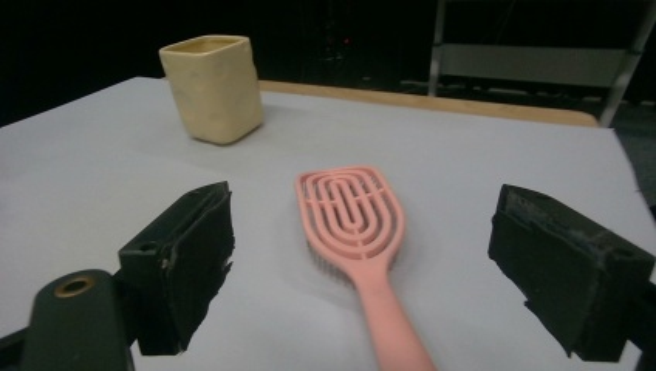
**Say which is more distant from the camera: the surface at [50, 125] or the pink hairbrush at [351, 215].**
My answer is the surface at [50, 125].

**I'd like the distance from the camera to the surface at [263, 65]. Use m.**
That's 1.736 metres.

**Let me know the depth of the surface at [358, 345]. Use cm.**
It's roughly 19.8 centimetres from the lens.

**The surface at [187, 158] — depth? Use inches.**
About 15.6 inches.

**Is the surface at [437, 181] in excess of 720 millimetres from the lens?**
no

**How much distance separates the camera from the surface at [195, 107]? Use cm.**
I'd estimate 39.0 centimetres.

